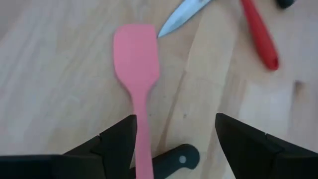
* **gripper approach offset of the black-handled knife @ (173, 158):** 0.6 cm
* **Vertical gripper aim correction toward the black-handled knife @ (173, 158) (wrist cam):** down
